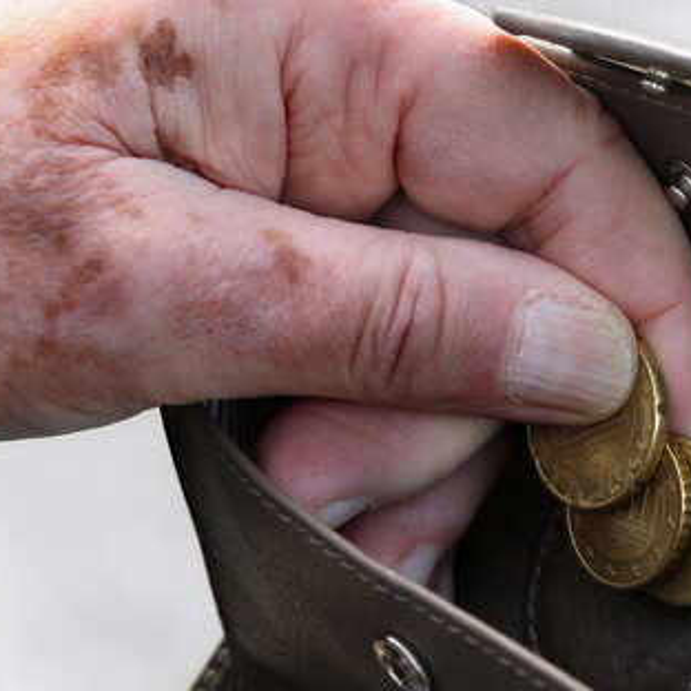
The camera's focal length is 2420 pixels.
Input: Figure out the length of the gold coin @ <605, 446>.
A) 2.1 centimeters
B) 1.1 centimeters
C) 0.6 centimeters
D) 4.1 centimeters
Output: A) 2.1 centimeters
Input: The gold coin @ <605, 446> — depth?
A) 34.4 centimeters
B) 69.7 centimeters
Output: A) 34.4 centimeters
